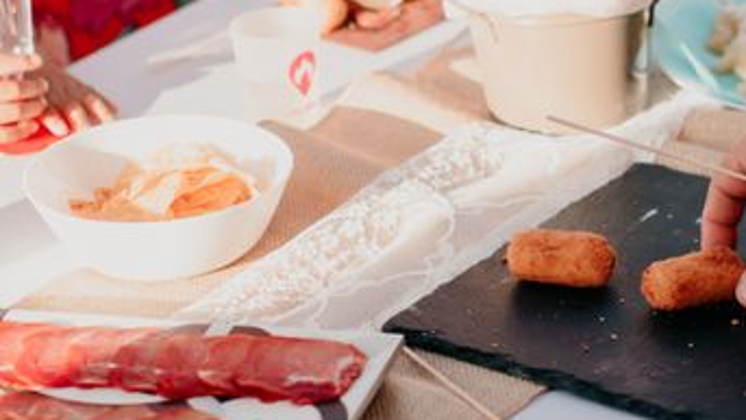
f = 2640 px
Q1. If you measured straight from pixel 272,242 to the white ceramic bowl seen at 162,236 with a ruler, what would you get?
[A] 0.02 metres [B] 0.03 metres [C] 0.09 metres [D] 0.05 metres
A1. C

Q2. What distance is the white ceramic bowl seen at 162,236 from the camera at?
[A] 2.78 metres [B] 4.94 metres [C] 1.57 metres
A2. C

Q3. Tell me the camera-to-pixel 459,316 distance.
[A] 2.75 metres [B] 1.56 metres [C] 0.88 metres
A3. B

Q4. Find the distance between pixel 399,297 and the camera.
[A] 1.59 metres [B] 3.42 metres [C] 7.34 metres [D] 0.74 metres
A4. A

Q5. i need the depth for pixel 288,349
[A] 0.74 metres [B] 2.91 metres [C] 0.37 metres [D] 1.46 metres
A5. D

